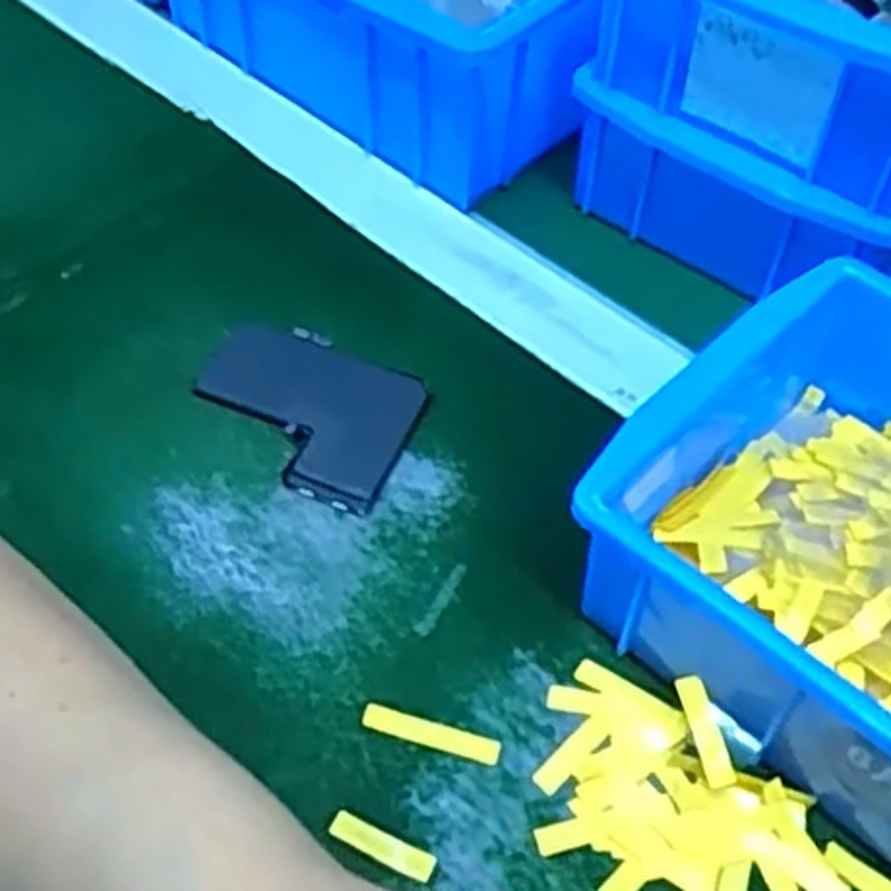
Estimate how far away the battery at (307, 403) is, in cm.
40.1
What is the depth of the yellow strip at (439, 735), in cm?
33.4
